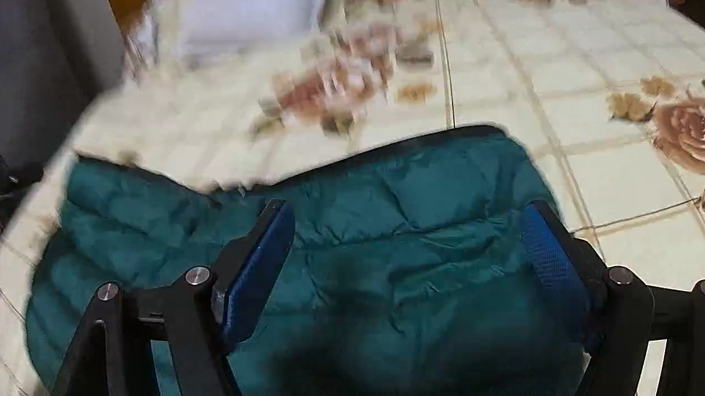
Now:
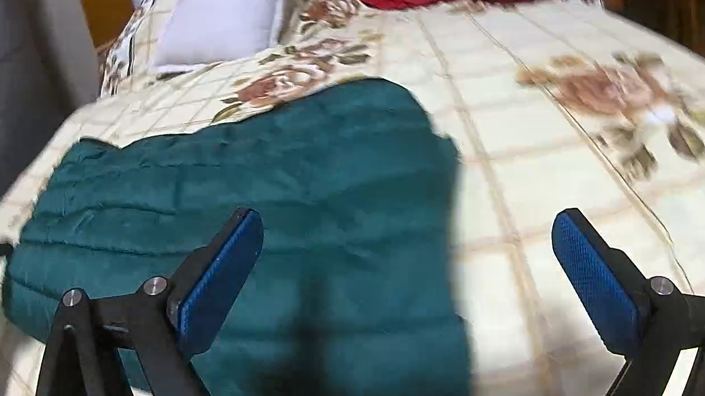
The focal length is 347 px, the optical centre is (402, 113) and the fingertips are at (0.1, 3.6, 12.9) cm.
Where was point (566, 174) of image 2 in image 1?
[671, 250]
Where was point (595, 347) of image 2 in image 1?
out of view
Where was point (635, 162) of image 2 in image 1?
out of view
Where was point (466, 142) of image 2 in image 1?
[569, 204]
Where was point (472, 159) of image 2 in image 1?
[578, 228]
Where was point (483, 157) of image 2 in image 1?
[589, 225]
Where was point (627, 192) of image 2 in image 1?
out of view
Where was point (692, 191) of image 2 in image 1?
out of view
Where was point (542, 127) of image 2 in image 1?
[648, 185]
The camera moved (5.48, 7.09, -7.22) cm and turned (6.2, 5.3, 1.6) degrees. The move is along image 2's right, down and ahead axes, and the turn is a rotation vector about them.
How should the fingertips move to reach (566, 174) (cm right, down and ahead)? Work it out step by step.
In image 1: (671, 250)
Lens distortion: too large to triangulate
Depth by eye ≈ 26.6 cm
Right of the camera ≈ 13.8 cm
Down from the camera ≈ 5.2 cm
Offset = (right, down, depth) - fingertips = (13.8, 5.2, 26.6) - (0.1, 3.6, 12.9) = (13.7, 1.6, 13.7) cm
If I closed now, would that point be between the fingertips? no
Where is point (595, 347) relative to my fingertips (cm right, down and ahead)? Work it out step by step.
In image 1: out of view, so can't triangulate
Depth by eye ≈ 13.6 cm
Right of the camera ≈ 10.6 cm
Down from the camera ≈ 12.9 cm
Offset = (right, down, depth) - fingertips = (10.6, 12.9, 13.6) - (0.1, 3.6, 12.9) = (10.5, 9.3, 0.7) cm
If I closed now, would that point be between the fingertips? no
